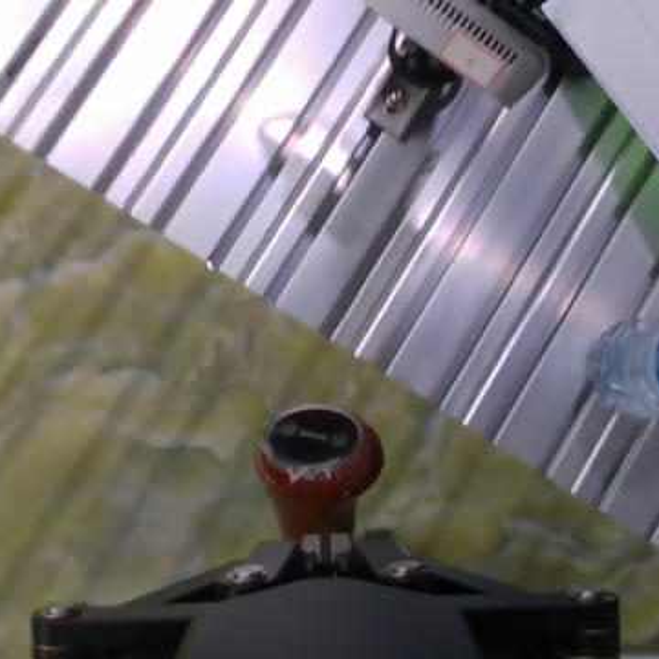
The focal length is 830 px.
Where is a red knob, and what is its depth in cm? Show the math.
Location: (319, 454)
Edge pixels: (261, 479), (383, 462)
Size in the image = sqrt((383 - 261)**2 + (479 - 462)**2) = 123 px
Physical size ~ 4.2 cm
Depth = focal length * physical size / size in the image = 830 * 4.2 / 123 = 28.3 cm
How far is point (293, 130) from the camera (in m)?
0.51
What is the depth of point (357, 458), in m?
0.28
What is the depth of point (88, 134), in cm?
49.4
